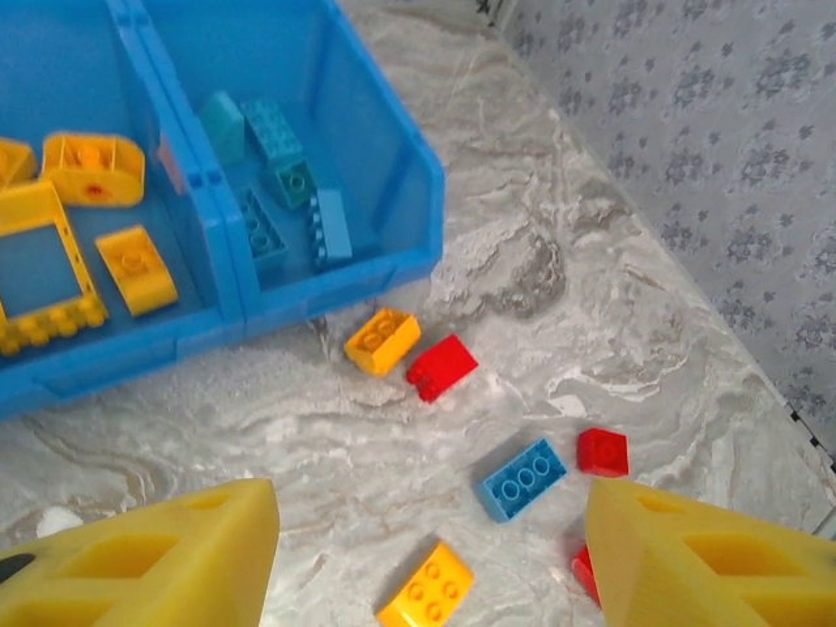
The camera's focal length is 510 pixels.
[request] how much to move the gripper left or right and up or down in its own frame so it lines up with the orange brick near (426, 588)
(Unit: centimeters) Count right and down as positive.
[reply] -0.2, 21.7
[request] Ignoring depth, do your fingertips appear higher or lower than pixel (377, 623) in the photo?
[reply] higher
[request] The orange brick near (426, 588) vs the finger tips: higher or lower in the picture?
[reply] lower
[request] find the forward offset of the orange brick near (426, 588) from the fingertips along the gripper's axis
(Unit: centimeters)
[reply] 14.2
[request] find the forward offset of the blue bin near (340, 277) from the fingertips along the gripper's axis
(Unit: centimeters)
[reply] 26.1
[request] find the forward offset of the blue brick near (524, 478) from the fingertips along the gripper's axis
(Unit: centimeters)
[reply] 21.6
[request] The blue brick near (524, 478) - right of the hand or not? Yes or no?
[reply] yes
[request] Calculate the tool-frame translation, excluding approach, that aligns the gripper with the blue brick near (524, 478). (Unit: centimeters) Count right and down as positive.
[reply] 6.9, 19.7
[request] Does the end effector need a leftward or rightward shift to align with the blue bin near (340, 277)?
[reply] left
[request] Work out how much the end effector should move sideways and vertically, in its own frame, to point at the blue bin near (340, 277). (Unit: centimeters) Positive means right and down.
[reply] -6.2, 5.8
